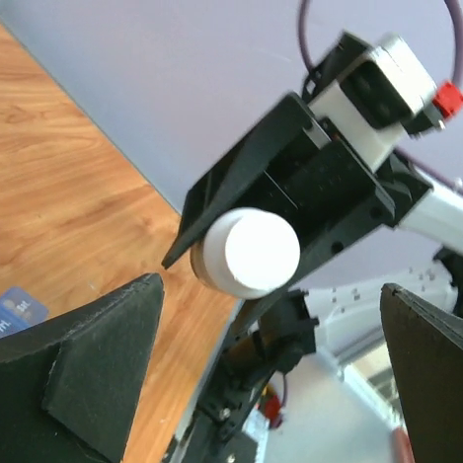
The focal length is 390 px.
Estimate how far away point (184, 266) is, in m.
0.632
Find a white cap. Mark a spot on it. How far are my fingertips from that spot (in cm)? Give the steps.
Where the fingertips would meet: at (269, 288), depth ≈ 14.9 cm
White cap: at (247, 257), depth ≈ 18.8 cm
Ahead = object depth - fingertip depth = 18.8 - 14.9 = 3.9 cm
Right of the fingertips ≈ -1.1 cm
Down from the fingertips ≈ -1.0 cm
Distance = √(ahead² + right² + down²) = √(3.9² + (-1.1)² + (-1.0)²) = 4.2 cm
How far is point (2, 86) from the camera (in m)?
0.551
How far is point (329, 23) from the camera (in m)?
0.652
